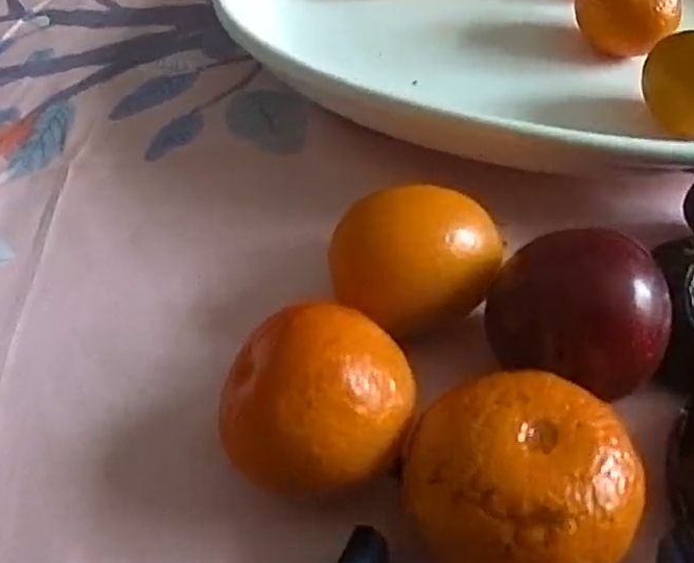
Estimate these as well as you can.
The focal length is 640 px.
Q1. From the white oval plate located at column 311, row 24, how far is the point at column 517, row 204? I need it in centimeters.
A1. About 11.6 cm.

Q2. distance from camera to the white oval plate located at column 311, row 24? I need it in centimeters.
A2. About 23.7 cm.

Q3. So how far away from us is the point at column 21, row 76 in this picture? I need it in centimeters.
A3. About 26.2 cm.

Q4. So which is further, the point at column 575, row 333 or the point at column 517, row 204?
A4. The point at column 517, row 204.

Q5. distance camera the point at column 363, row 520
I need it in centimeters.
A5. About 12.7 cm.

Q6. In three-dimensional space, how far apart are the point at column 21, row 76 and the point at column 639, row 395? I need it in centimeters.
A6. About 28.5 cm.

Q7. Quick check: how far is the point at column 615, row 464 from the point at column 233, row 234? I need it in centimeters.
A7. About 12.1 cm.

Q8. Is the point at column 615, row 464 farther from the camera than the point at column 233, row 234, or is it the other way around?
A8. The point at column 233, row 234.

